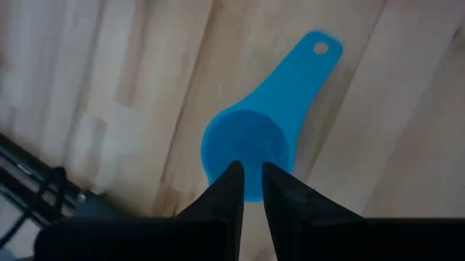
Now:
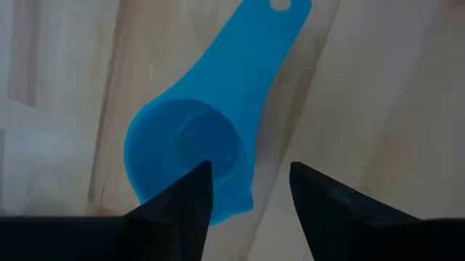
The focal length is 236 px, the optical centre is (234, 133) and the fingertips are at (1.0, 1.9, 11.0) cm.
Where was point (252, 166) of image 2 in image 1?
[292, 162]
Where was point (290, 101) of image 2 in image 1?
[325, 116]
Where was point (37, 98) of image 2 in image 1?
[134, 101]
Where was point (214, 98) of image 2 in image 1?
[271, 111]
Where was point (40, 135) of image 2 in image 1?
[132, 130]
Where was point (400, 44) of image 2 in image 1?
[413, 79]
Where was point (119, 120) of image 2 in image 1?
[192, 123]
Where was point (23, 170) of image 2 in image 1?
[116, 155]
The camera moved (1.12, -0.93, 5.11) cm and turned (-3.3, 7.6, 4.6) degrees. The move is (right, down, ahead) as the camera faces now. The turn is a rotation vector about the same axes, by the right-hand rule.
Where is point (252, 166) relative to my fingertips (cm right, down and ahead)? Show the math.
Match in image 1: (292, 162)
Lens distortion: small
Corrected for the turn = (292, 162) rotated by (3.3, -7.6, -4.6) degrees = (261, 144)
Shift in y = 144 - 166 = -22 px
Pixels from centre = 144 - 133 = 11 px
Depth = (focal length * move down - pixels from centre * move ahead) / shift = (236 * (-0.93) - 11 * 5.11) / (-22) = (-219.48 - 56.21) / (-22) = -275.69 / (-22) = 12.5 cm
Right of the camera = (x - centre x) * depth / focal length = (252 - 234) * 12.5 / 236 = 1.0 cm
Down from the camera = (y - centre y) * depth / focal length = (166 - 133) * 12.5 / 236 = 1.7 cm
Offset = (right, down, depth) - fingertips = (1.0, 1.7, 12.5) - (1.0, 1.9, 11.0) = (0.0, -0.2, 1.5) cm
Between the fingers? maybe
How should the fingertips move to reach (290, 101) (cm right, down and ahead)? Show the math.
Match in image 1: (325, 116)
Lens distortion: small
Corrected for the turn = (325, 116) rotated by (3.3, -7.6, -4.6) degrees = (289, 97)
Shift in y = 97 - 101 = -4 px, too small to triangulate
Estimated depth ≈ 14.1 cm
Right of the camera = (x - centre x) * depth / focal length = (290 - 234) * 14.1 / 236 = 3.3 cm
Down from the camera = (y - centre y) * depth / focal length = (101 - 133) * 14.1 / 236 = -1.9 cm
Offset = (right, down, depth) - fingertips = (3.3, -1.9, 14.1) - (1.0, 1.9, 11.0) = (2.3, -3.8, 3.1) cm
Between the fingers? no
